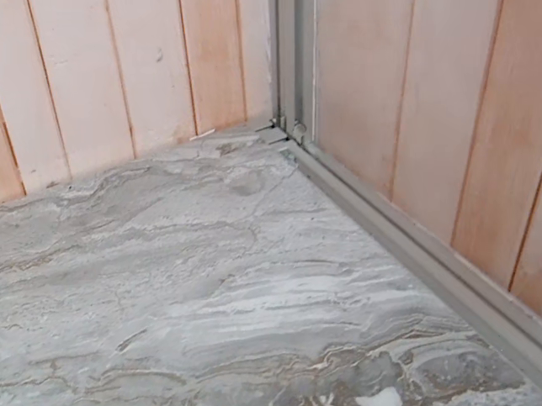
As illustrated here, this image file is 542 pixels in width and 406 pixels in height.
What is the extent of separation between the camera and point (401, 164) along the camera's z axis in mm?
517

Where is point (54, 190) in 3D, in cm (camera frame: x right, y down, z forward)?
(-21.6, -1.4, 53.6)

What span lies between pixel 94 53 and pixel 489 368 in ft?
1.258

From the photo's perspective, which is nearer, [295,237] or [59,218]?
[295,237]

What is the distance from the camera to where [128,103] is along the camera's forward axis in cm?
54.1

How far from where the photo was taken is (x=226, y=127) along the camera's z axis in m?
0.597

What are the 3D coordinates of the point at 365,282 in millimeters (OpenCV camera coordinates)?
(56, 50, 401)

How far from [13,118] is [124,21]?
0.131 meters

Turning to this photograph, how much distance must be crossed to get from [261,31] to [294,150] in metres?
0.112

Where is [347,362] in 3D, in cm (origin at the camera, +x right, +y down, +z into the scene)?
(4.0, 8.8, 34.8)

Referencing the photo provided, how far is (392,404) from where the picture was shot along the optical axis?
324mm

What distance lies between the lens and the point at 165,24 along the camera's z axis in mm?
527

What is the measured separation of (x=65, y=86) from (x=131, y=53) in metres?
0.068

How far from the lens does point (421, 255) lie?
43.5cm

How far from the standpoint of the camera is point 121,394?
32.4cm

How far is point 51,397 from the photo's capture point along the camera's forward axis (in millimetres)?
322

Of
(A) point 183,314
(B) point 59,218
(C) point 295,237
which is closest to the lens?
(A) point 183,314

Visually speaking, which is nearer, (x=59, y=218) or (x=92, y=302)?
(x=92, y=302)

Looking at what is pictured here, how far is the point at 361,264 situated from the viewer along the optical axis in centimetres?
41.5

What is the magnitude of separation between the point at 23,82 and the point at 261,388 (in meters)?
0.337

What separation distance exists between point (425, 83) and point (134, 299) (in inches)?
10.26

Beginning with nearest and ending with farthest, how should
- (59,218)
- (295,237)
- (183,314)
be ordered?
1. (183,314)
2. (295,237)
3. (59,218)
